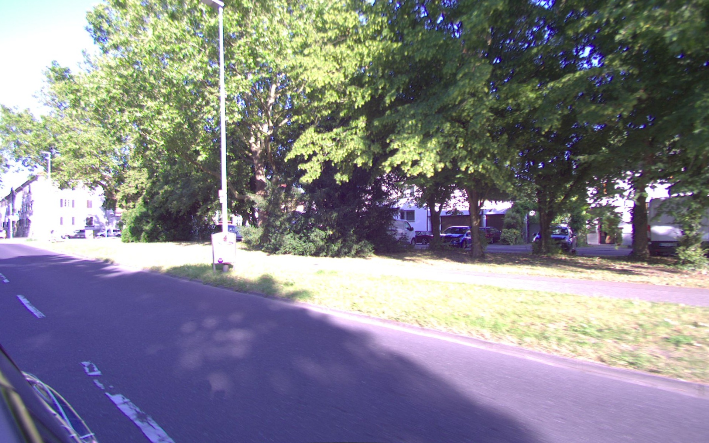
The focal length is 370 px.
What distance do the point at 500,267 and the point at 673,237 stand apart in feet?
24.3

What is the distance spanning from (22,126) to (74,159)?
8559 millimetres

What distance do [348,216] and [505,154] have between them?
751cm

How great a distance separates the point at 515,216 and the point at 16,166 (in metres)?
49.8

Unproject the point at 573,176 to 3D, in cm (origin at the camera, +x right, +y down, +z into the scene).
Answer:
(983, -188, 1612)

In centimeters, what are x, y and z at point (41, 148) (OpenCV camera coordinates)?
(-2854, -648, 3419)

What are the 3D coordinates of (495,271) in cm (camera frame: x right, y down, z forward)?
(448, 154, 1130)

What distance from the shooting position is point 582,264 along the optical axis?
42.8 ft

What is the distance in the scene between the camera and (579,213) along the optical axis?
1326 cm

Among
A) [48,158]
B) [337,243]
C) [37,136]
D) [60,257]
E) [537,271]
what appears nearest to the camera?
[537,271]

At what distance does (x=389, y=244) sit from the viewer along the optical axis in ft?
60.8

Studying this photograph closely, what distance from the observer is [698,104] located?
871 centimetres

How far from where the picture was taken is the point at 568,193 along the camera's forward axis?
1568cm

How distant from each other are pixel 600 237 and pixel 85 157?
45400 mm

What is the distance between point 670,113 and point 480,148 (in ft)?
16.6

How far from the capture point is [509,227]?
31374 millimetres

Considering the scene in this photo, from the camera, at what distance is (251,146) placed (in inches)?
975

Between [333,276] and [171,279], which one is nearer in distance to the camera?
[333,276]

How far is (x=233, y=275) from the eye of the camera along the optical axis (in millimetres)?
10609

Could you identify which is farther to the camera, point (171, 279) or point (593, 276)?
point (171, 279)

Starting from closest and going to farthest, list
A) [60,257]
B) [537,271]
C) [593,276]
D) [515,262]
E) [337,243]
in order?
[593,276] < [537,271] < [515,262] < [337,243] < [60,257]

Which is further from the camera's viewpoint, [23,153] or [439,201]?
[23,153]

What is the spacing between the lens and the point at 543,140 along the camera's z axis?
12741mm
